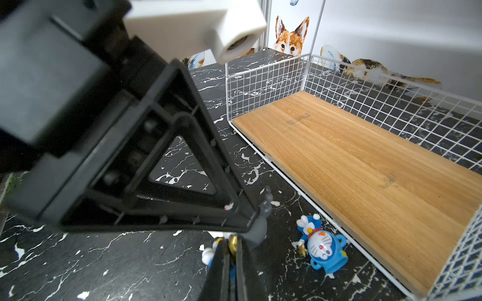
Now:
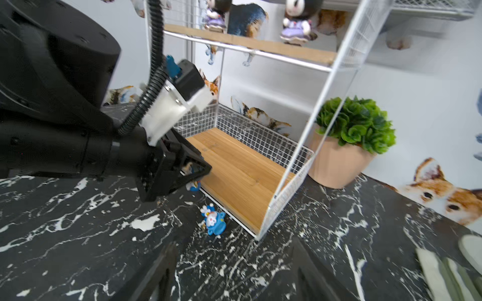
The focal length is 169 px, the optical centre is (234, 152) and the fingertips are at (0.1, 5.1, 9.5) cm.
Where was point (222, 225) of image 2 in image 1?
[343, 262]
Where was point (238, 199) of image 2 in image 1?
[364, 213]
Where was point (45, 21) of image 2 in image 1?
out of view
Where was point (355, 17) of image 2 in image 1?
out of view
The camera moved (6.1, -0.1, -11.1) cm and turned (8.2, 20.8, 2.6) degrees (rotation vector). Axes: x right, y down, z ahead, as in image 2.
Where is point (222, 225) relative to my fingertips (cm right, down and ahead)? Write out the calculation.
Match in image 1: (343, 262)
Lens distortion: small
With the camera's turn undone = (343, 262) rotated by (-8.2, -20.8, -2.6) degrees = (281, 275)
Parallax in x = 281 − 222 = 59 px
Pixels from centre = 281 − 234 = 47 px
Depth = (focal length × move right − pixels from centre × move ahead) ÷ parallax = (169 × 6.1 − 47 × (-11.1)) ÷ 59 = (1030.9 − (-521.7)) ÷ 59 = 1552.6 ÷ 59 = 26.3 cm
Right of the camera ≈ -1.8 cm
Down from the camera ≈ 10.7 cm
From the fingertips = (right, down, depth) − fingertips = (-1.8, 10.7, 26.3) − (0.1, 5.1, 9.5) = (-1.9, 5.6, 16.8) cm
If I closed now, would that point be between the fingertips? no
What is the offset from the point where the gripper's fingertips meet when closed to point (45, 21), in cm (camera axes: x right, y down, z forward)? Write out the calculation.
Match in image 1: out of view, so can't triangulate
Depth by eye ≈ 8.8 cm
Right of the camera ≈ -9.9 cm
Down from the camera ≈ -6.4 cm
From the fingertips = (right, down, depth) − fingertips = (-9.9, -6.4, 8.8) − (0.1, 5.1, 9.5) = (-10.0, -11.5, -0.7) cm
If I closed now, would that point be between the fingertips? no
